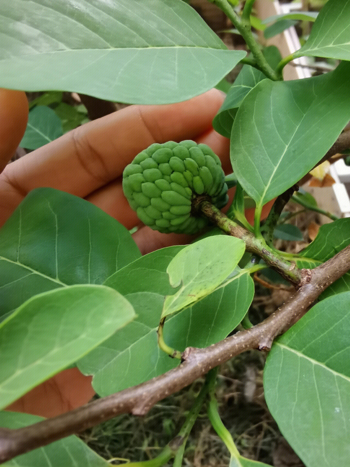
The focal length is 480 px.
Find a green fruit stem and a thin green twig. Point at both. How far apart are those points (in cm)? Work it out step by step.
Green fruit stem: pixel (250, 242), depth ≈ 19.4 cm
Thin green twig: pixel (221, 426), depth ≈ 17.9 cm
Difference in the image plane ≈ 6.9 cm
Depth difference = 19.4 - 17.9 = 1.5 cm
Distance = √(difference in the image plane² + depth difference²) = √(6.9² + 1.5²) = 7.1 cm
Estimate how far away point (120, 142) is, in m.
0.272
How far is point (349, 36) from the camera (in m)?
0.174
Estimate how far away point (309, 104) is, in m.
0.191
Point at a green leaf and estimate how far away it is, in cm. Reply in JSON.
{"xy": [176, 327], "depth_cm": 17.5}
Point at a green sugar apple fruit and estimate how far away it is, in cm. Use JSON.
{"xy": [174, 185], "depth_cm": 20.3}
